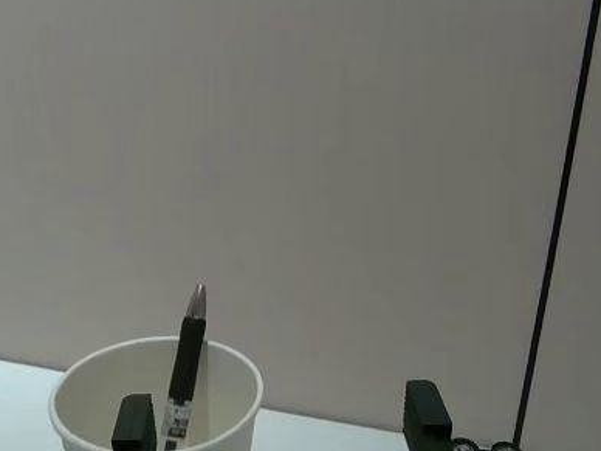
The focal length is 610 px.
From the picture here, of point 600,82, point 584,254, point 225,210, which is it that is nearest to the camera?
point 600,82

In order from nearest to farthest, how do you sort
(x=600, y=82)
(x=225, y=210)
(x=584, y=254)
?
(x=600, y=82)
(x=584, y=254)
(x=225, y=210)

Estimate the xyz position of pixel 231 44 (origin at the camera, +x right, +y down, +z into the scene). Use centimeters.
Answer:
(-4.0, -10.4, 34.8)

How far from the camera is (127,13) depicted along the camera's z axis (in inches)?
14.05

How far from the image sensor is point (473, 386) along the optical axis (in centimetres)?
38.0

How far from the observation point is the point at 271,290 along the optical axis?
39.4 cm

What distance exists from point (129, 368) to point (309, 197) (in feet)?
0.479

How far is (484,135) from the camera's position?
1.083 feet

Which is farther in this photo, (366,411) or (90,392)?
(366,411)

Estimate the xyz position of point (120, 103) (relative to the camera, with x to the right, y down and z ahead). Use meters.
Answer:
(-0.114, -0.077, 0.378)

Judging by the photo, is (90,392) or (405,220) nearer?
(90,392)

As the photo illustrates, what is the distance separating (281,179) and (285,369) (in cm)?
13.3

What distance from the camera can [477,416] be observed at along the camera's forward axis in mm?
386

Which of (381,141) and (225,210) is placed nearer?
(381,141)

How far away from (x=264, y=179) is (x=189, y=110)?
0.061m

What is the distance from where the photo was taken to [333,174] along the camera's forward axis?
14.11 inches

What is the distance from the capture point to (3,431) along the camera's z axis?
38.9cm

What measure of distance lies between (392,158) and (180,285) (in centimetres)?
16.8

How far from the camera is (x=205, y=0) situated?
13.52 inches

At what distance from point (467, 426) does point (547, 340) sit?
0.078 metres

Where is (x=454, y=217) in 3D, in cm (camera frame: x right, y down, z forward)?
(8.6, -0.4, 34.8)

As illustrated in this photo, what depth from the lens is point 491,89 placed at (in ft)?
1.055

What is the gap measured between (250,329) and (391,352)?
9.4 cm
